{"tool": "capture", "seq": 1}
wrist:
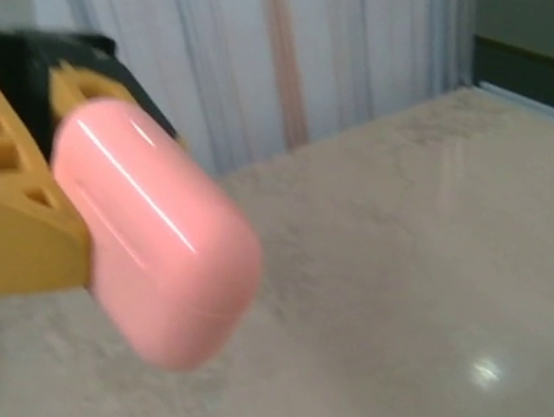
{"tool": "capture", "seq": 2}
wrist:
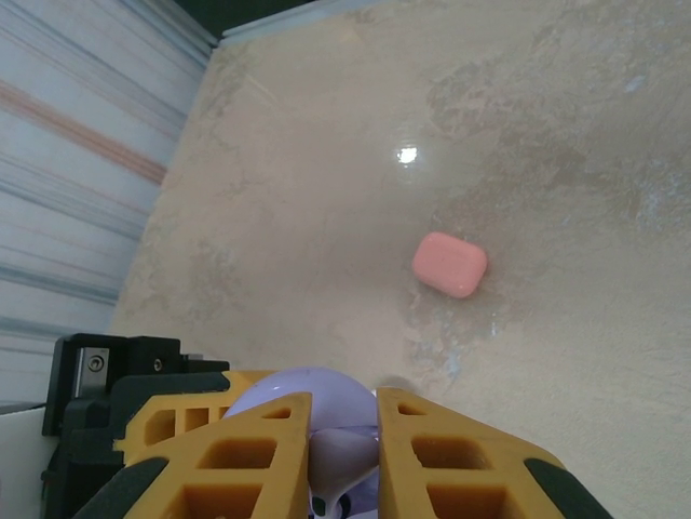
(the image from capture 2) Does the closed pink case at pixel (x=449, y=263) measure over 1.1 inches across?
Yes.
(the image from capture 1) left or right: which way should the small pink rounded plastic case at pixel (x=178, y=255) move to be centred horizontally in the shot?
Right.
